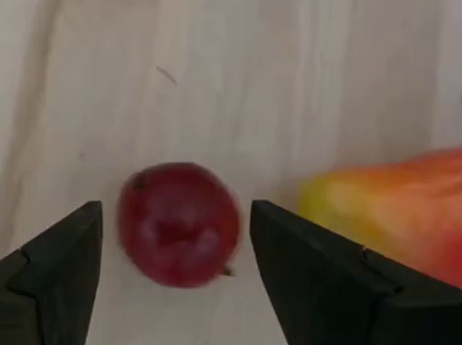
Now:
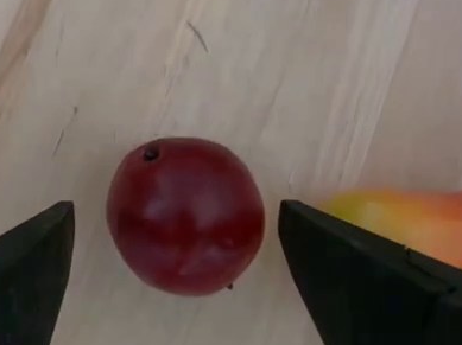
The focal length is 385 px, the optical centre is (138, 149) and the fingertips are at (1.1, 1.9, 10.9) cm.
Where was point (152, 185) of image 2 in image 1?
[144, 207]
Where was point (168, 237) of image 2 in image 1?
[163, 245]
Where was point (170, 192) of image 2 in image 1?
[159, 211]
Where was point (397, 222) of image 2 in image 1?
[358, 196]
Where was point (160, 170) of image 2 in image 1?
[149, 195]
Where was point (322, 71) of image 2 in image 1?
[279, 76]
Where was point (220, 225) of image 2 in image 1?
[202, 229]
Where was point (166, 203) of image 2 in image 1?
[157, 219]
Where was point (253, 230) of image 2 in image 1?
[230, 230]
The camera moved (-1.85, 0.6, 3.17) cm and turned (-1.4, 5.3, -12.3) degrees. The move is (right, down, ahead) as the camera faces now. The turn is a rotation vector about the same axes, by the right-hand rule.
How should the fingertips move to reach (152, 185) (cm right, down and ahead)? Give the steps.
In image 1: (144, 207)
Lens distortion: small
Without the rotation = (144, 207) rotated by (1.4, -5.3, 12.3) degrees = (97, 194)
Parallax in x = 97 - 152 = -55 px
Pixels from centre = 97 - 138 = -41 px
Depth = (focal length · move right - pixels from centre · move ahead) / parallax = (385 · (-1.85) - (-41) · 3.17) / (-55) = (-712.25 - (-129.97)) / (-55) = -582.28 / (-55) = 10.6 cm
Right of the camera = (x - centre x) · depth / focal length = (152 - 138) · 10.6 / 385 = 0.4 cm
Down from the camera = (y - centre y) · depth / focal length = (185 - 149) · 10.6 / 385 = 1.0 cm
Offset = (right, down, depth) - fingertips = (0.4, 1.0, 10.6) - (1.1, 1.9, 10.9) = (-0.7, -0.9, -0.3) cm
Would closing now pinch that exact spot? yes
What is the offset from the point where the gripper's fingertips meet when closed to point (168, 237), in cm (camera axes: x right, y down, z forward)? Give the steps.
In image 1: (163, 245)
Lens distortion: small
Without the rotation = (163, 245) rotated by (1.4, -5.3, 12.3) degrees = (108, 234)
Parallax in x = 108 - 168 = -60 px
Pixels from centre = 108 - 138 = -30 px
Depth = (focal length · move right - pixels from centre · move ahead) / parallax = (385 · (-1.85) - (-30) · 3.17) / (-60) = (-712.25 - (-95.1)) / (-60) = -617.15 / (-60) = 10.3 cm
Right of the camera = (x - centre x) · depth / focal length = (168 - 138) · 10.3 / 385 = 0.8 cm
Down from the camera = (y - centre y) · depth / focal length = (237 - 149) · 10.3 / 385 = 2.4 cm
Offset = (right, down, depth) - fingertips = (0.8, 2.4, 10.3) - (1.1, 1.9, 10.9) = (-0.3, 0.5, -0.6) cm
Would closing now pinch that exact spot? yes
